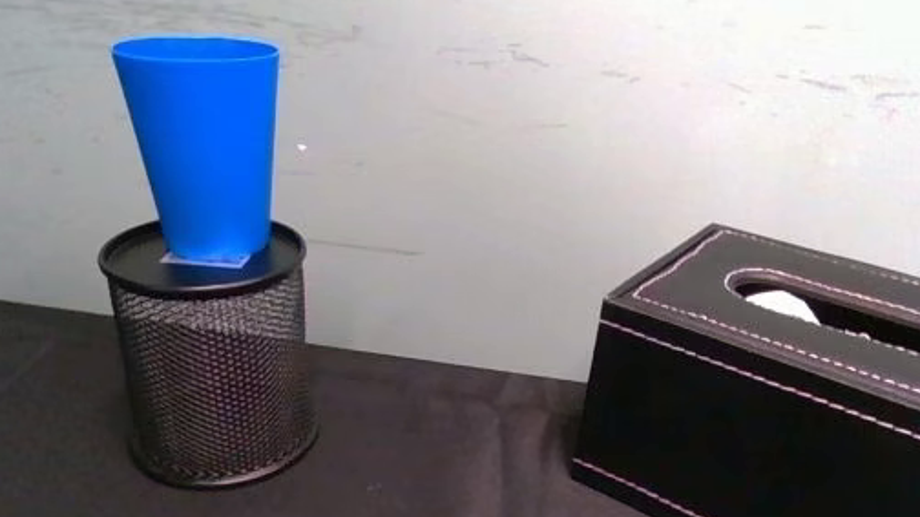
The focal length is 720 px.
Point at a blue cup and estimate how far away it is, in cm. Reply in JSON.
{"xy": [201, 94], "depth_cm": 26.1}
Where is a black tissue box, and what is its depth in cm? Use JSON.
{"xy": [853, 450], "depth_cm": 25.1}
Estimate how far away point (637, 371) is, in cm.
29.3
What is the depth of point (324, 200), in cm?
67.1
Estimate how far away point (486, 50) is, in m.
0.576
